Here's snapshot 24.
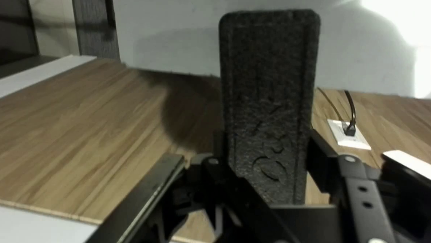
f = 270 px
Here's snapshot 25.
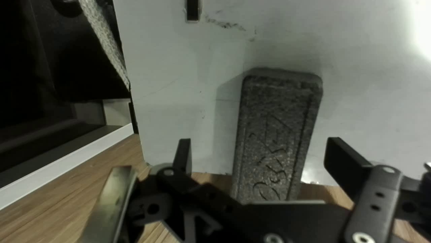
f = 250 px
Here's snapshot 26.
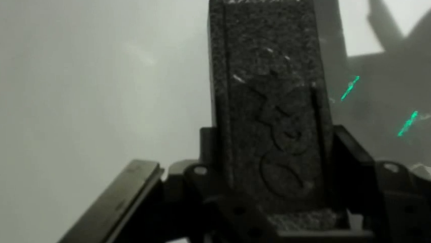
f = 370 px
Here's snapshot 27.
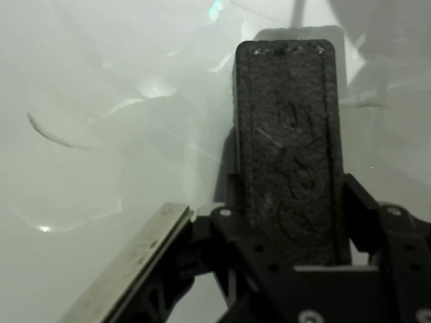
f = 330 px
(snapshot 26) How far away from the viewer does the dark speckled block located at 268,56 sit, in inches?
6
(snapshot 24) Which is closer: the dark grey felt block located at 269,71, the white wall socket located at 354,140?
dark grey felt block
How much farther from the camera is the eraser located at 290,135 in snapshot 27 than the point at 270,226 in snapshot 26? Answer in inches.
3
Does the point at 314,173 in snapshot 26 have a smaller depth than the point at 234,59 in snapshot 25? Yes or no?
yes
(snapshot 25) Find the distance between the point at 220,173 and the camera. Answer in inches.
9
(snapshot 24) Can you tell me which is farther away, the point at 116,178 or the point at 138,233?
point at 116,178
